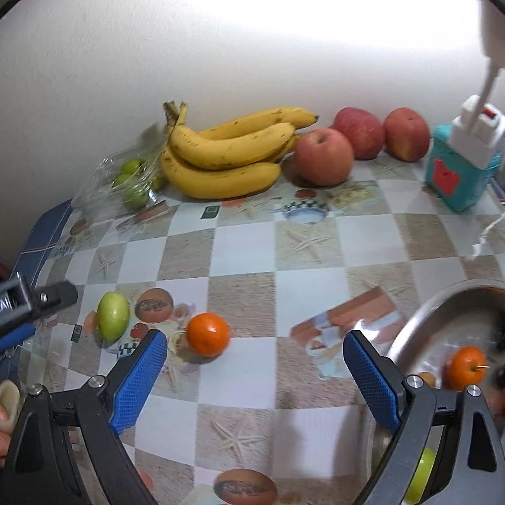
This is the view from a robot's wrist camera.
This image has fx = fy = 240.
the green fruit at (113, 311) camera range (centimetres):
21.2
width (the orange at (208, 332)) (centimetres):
3.6
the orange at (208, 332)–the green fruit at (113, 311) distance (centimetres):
11.4
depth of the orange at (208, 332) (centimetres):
17.7
